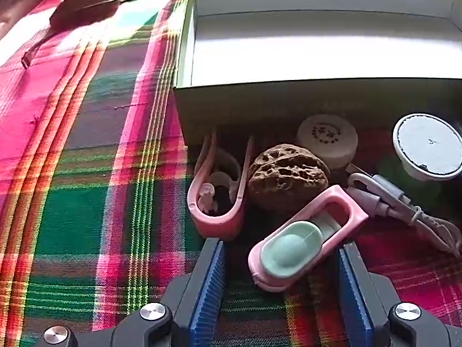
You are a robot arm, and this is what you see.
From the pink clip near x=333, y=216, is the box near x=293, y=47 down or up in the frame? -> up
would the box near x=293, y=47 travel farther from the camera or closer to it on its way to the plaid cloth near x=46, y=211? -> closer
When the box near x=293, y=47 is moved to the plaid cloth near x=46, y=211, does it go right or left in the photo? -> left
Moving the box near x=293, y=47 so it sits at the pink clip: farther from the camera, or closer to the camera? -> closer
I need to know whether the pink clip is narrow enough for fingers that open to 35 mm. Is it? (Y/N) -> Y
